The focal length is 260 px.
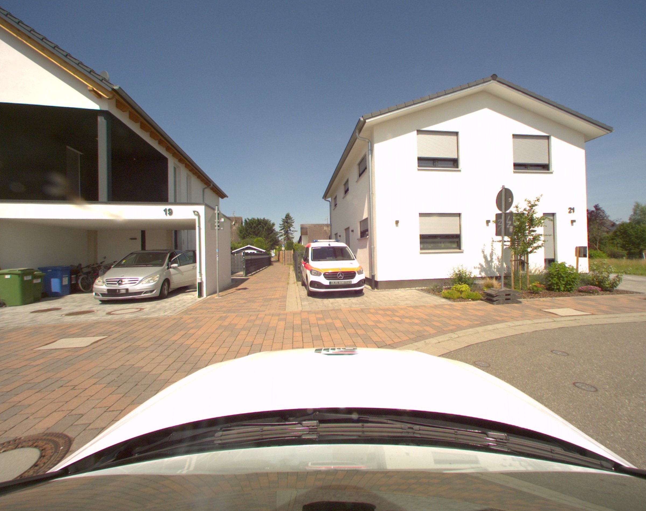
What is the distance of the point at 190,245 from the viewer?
15.6 meters

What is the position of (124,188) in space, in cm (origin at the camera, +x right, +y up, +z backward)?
(-909, 303, -1228)

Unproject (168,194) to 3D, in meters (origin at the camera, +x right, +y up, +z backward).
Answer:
(-7.26, 2.84, -12.52)

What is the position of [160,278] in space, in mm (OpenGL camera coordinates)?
(-4970, -696, -8234)

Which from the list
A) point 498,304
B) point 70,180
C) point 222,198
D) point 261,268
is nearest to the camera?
point 498,304

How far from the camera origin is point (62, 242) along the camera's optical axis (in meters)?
10.6

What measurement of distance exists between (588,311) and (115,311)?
1111 cm

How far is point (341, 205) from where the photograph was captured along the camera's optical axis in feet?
53.3

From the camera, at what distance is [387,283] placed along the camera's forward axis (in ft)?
30.5

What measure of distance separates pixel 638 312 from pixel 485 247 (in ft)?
14.8

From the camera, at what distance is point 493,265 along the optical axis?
9.59 m

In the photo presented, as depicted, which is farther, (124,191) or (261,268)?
(261,268)

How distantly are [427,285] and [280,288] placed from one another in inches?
219

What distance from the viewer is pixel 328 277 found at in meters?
7.70

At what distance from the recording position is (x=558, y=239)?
9.95 m

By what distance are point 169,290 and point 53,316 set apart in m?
2.84

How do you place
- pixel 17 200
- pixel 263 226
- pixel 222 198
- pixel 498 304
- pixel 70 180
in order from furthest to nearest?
pixel 263 226 → pixel 222 198 → pixel 70 180 → pixel 17 200 → pixel 498 304

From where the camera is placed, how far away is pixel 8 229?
8.59 metres

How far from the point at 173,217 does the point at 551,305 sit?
11.0 meters

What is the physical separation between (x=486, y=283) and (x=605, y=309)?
9.39 ft

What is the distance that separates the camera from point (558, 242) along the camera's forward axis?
9951 millimetres

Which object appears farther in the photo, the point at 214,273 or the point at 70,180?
the point at 70,180
